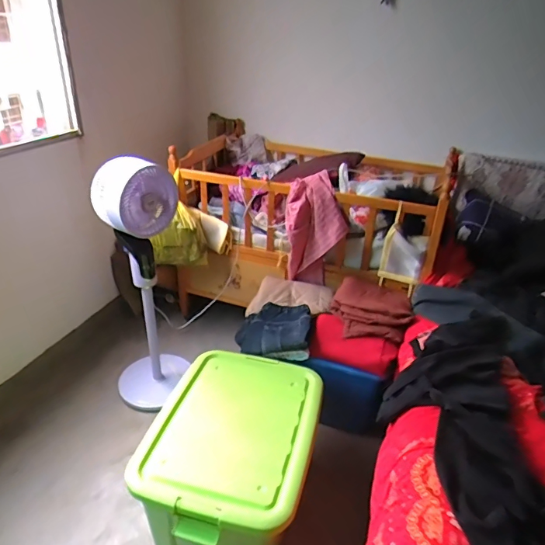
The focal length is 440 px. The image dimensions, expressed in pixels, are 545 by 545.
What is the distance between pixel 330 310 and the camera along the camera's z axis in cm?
174.1

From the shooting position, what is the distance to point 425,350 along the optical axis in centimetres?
145.0

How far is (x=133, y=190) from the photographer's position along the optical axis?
148.3 cm

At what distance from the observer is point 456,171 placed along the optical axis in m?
2.081

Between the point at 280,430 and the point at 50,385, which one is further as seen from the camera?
the point at 50,385

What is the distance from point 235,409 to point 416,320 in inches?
27.53

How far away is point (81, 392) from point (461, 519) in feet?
5.478

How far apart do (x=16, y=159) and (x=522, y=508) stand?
1.962m

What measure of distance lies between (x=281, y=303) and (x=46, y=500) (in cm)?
111.5

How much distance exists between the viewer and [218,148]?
2240 millimetres

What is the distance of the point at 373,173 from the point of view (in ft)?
6.530

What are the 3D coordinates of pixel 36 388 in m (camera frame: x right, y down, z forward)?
(-1.016, 0.500, 1.903)

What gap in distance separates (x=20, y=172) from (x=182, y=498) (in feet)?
4.652

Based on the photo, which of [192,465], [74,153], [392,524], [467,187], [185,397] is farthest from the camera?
[467,187]

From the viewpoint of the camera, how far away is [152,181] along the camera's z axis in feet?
5.003

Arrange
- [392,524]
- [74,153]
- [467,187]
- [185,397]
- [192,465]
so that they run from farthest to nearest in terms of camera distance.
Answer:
[467,187]
[74,153]
[185,397]
[192,465]
[392,524]

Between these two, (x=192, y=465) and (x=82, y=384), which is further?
(x=82, y=384)

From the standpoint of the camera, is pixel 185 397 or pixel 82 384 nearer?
pixel 185 397

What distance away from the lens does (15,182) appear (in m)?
1.785

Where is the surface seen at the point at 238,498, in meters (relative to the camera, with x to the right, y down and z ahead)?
(-0.086, 0.573, 1.122)

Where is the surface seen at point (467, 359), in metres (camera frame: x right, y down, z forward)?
(0.591, 0.264, 1.335)

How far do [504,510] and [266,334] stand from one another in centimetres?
92.2

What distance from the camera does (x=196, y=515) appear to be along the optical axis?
1.095 meters
